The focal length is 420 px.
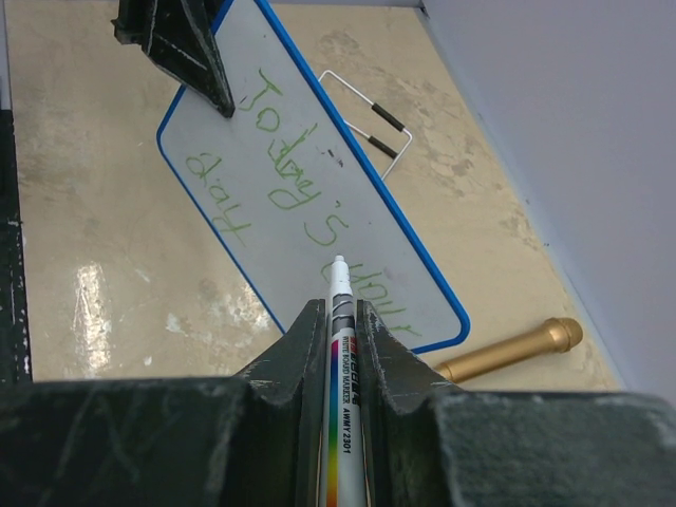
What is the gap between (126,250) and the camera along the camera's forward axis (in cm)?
49.6

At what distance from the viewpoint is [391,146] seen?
673 mm

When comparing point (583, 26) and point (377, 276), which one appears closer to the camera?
point (377, 276)

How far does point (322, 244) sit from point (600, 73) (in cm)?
49.1

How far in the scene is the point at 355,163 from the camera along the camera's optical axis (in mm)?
288

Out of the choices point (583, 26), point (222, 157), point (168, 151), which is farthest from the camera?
point (583, 26)

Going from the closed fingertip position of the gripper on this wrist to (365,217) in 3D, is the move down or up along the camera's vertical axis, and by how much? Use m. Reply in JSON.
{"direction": "up", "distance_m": 0.049}

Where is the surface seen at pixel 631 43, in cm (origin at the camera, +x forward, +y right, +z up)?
(51.9, 36.0, 27.3)

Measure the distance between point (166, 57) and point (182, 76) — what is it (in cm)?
1.7

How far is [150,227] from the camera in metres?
0.516

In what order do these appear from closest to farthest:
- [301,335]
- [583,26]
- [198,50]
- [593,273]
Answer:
[301,335] < [198,50] < [583,26] < [593,273]

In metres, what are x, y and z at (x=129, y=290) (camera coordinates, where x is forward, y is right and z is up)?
(0.478, -0.251, -0.036)

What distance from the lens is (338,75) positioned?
710mm

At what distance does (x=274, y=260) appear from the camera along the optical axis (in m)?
0.388

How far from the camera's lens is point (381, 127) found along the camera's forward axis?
2.253 feet

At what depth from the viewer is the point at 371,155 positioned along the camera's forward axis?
65.5 centimetres

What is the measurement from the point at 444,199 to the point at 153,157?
42.8 centimetres

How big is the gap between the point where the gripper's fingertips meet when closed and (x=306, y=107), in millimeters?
191

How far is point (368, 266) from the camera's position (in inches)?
12.55

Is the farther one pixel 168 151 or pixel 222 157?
pixel 168 151

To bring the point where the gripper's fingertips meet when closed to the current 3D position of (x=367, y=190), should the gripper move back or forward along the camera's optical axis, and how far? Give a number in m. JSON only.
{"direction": "forward", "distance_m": 0.143}

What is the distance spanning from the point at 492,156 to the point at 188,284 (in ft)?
1.785

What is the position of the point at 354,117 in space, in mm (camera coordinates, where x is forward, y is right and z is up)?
(679, 13, 233)

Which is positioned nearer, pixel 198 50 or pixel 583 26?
pixel 198 50

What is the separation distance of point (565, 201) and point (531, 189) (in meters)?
0.068

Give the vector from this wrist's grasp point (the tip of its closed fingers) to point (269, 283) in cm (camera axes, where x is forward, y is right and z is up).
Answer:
(25.8, -7.3, -0.5)

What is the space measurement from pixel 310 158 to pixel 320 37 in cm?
54.0
